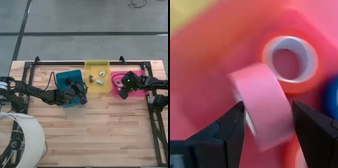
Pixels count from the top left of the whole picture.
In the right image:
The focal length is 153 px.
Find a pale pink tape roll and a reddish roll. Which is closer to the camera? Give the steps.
Pale pink tape roll: pixel (263, 109), depth ≈ 10.3 cm
Reddish roll: pixel (291, 58), depth ≈ 15.9 cm
Compare the depths: 10.3 < 15.9
Closer: pale pink tape roll
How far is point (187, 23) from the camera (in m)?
0.162
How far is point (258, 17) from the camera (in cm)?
16.3
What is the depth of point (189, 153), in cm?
3.5
